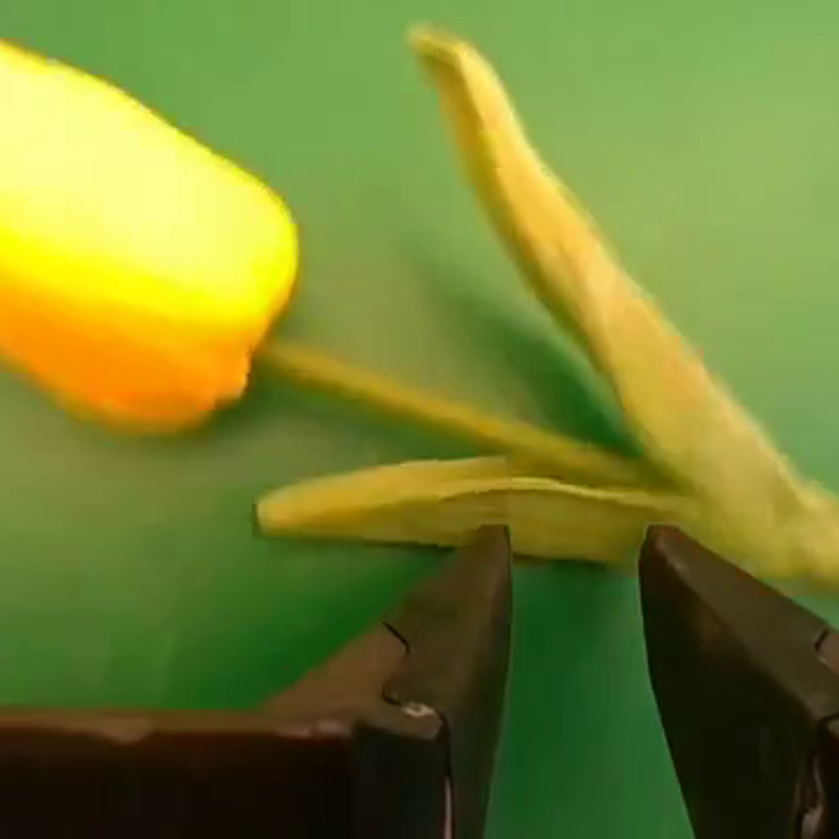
**Question:** nearest to the jaws — the green stem at x=546, y=450 or the yellow tulip at x=99, y=248?
**Answer:** green stem

